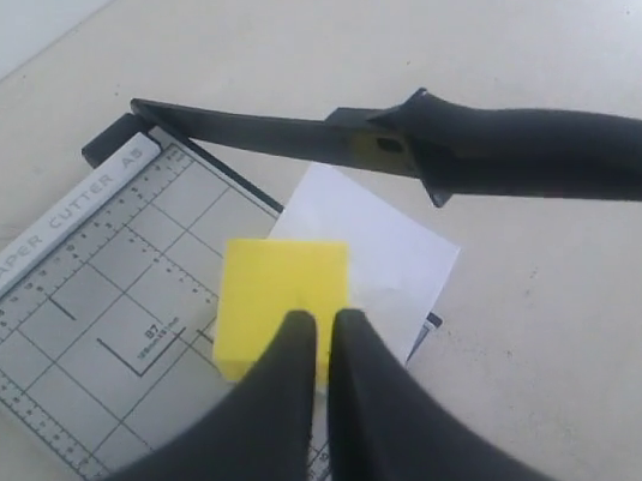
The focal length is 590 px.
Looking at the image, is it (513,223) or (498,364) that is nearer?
(498,364)

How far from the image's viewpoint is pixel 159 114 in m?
0.387

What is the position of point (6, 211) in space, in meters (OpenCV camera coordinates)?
(-0.211, -0.020, 0.404)

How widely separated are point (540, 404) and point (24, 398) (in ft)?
0.945

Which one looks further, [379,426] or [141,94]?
[141,94]

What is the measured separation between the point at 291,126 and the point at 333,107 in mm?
172

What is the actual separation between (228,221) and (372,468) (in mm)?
308

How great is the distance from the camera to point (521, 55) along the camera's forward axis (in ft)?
1.516

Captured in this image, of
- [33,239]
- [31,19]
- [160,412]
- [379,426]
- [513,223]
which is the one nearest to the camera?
[379,426]

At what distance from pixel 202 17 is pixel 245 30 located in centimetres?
3.8

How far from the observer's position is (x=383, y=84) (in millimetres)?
450

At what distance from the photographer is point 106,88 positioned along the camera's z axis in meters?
0.446

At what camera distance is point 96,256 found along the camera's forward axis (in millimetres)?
353

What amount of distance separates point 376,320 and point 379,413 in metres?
0.259

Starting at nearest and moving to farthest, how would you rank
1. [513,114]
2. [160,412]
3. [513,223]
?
[513,114] → [160,412] → [513,223]

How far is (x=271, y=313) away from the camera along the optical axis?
0.909ft

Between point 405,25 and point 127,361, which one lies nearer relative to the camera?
point 127,361

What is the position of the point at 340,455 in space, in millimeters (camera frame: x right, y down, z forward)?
(3, 34, 97)

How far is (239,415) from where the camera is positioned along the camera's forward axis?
7.7 centimetres

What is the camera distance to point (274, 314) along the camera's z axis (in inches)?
10.90

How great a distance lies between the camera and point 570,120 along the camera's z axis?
17.2cm

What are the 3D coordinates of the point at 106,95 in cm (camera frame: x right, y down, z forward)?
(-16.1, -10.9, 44.4)

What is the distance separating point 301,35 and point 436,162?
0.973ft
